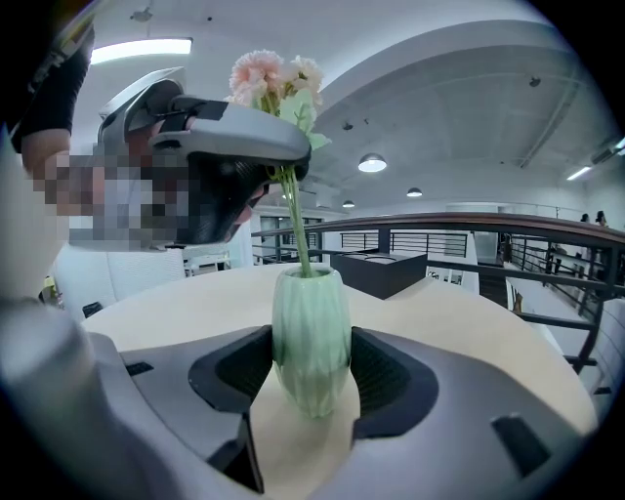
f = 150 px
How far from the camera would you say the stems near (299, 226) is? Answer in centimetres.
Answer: 10.4
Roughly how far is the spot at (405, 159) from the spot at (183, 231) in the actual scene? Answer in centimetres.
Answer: 494.4
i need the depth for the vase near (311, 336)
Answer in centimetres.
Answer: 8.2
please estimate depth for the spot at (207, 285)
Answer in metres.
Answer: 0.419
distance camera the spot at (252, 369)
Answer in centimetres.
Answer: 7.4
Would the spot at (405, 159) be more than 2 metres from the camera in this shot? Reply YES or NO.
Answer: YES
